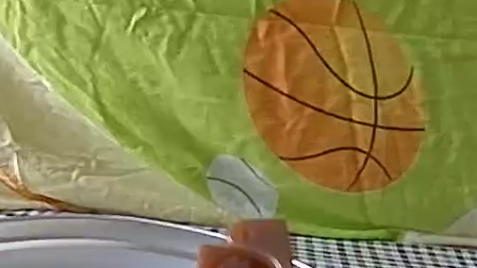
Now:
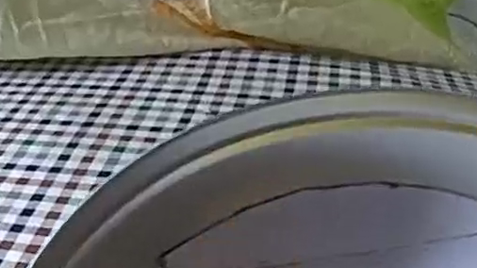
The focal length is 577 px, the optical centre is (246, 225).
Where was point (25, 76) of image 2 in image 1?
out of view
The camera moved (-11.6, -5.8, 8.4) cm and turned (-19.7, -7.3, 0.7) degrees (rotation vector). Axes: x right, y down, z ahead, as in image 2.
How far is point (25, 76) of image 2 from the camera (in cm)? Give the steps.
In image 1: out of view, so can't triangulate
Depth by eye ≈ 38.7 cm
